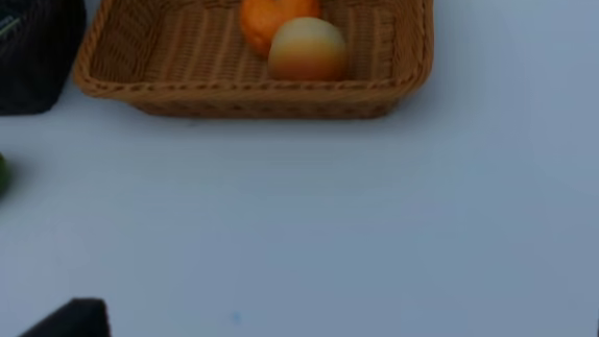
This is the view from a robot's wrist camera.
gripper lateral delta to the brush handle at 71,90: no brush handle in view
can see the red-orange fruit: yes
